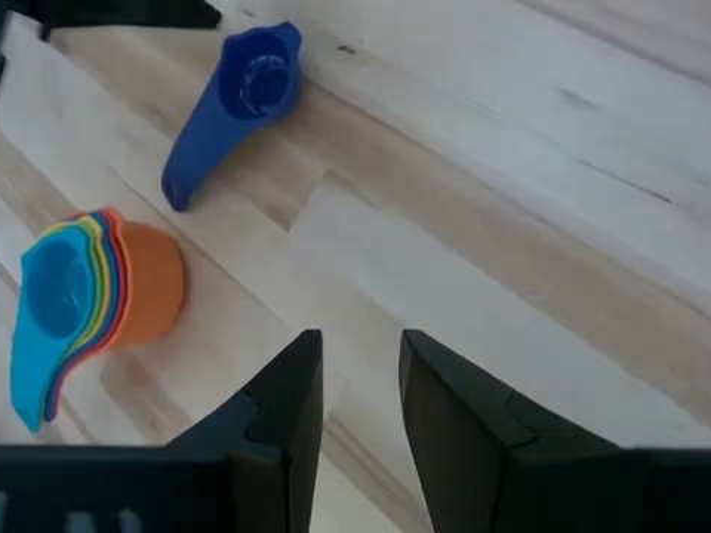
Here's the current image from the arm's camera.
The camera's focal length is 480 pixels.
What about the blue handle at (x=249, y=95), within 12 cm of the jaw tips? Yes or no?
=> No.
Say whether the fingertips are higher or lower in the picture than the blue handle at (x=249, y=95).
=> Lower.
